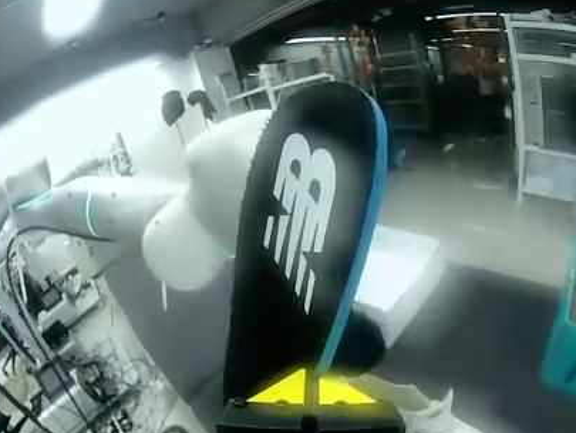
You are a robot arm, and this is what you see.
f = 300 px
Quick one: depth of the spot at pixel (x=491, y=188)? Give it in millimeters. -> I'd estimate 2658 millimeters.
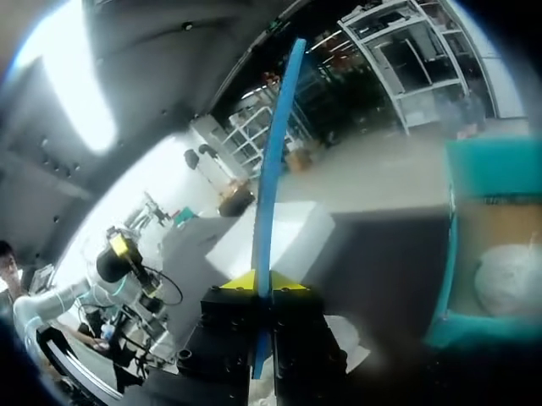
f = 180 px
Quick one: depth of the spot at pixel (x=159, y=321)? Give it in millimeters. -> I'd estimate 1397 millimeters.
